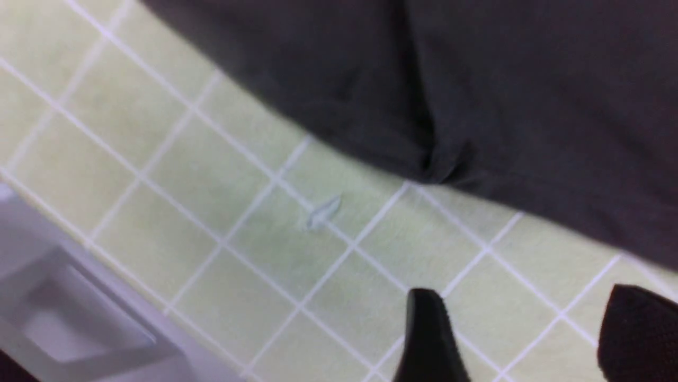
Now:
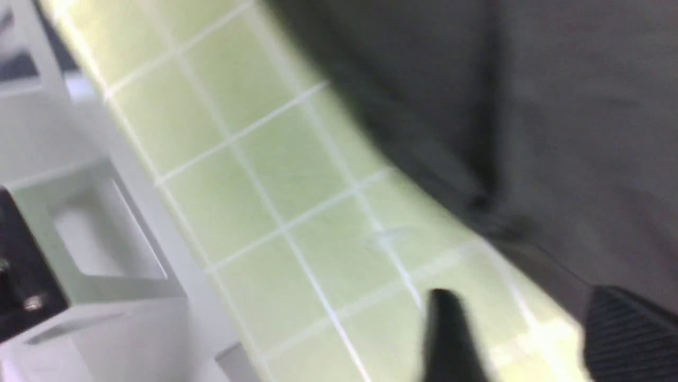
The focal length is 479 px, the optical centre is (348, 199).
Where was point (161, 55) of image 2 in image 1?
[45, 119]
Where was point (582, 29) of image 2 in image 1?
out of view
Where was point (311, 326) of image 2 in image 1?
[283, 324]
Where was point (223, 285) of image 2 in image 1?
[185, 317]
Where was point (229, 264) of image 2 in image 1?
[184, 295]
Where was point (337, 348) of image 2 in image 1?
[315, 336]
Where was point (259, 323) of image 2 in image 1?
[233, 340]
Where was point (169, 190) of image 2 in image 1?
[99, 246]
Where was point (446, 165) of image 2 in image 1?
[351, 125]
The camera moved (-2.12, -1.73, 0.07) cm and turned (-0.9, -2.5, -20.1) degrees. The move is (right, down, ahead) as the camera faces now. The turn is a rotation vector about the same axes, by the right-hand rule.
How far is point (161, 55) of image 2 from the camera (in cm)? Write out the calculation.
Match in image 1: (45, 119)
Lens distortion: small
Corrected for the turn = (45, 119) rotated by (0.9, 2.5, 20.1) degrees = (118, 20)
Parallax in x = 118 - 161 = -43 px
Pixels from centre = 118 - 348 = -230 px
Depth = (focal length · move right - pixels from centre · move ahead) / parallax = (479 · (-2.12) - (-230) · 0.07) / (-43) = (-1015.48 - (-16.1)) / (-43) = -999.38 / (-43) = 23.2 cm
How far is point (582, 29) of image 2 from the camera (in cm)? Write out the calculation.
Match in image 1: out of view, so can't triangulate
Estimated depth ≈ 20.2 cm
